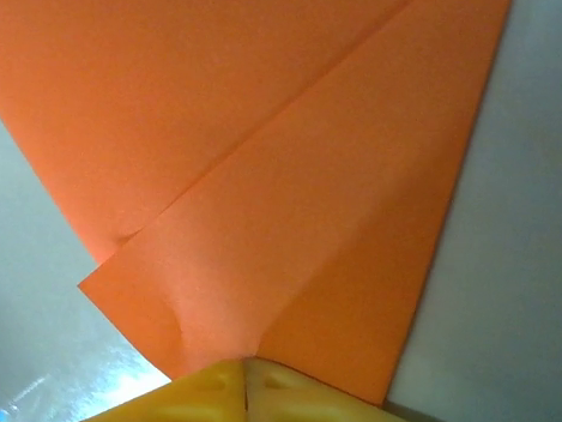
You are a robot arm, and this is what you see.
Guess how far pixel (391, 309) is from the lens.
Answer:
6.8 cm
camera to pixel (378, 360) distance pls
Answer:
7.3 cm
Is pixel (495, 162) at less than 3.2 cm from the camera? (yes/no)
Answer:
no
